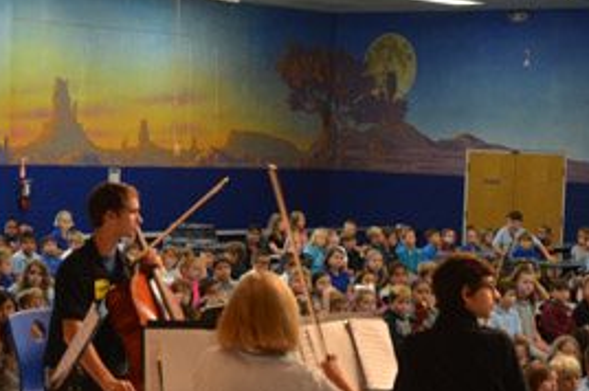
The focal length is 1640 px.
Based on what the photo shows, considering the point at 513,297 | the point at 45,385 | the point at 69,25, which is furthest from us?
the point at 69,25

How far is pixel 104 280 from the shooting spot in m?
6.15

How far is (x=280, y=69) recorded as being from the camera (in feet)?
85.3

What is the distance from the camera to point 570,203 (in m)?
23.2

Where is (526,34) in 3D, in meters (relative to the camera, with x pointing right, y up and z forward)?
(3.40, 2.37, 24.15)

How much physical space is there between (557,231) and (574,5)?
126 inches

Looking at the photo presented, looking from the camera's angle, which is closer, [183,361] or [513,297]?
[183,361]

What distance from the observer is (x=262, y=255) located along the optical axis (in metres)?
15.4

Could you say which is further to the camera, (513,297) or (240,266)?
(240,266)

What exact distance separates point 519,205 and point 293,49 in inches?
185

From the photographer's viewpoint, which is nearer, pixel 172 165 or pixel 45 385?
pixel 45 385

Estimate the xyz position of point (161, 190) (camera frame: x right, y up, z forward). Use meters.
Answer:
(-1.94, 0.08, 24.16)

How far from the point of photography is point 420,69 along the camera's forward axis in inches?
1004

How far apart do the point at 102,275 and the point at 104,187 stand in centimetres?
33

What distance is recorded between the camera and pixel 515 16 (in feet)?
74.0

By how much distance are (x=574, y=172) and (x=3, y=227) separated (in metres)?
7.98

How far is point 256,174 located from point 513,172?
13.8 feet

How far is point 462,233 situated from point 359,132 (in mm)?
2734

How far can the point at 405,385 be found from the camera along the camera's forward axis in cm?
550

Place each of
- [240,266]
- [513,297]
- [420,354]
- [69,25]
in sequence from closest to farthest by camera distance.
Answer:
1. [420,354]
2. [513,297]
3. [240,266]
4. [69,25]

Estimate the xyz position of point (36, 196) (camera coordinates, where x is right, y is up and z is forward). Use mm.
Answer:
(-3493, -20, 22446)

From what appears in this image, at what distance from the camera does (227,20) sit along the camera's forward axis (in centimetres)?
2523

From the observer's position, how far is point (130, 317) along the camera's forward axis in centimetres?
608
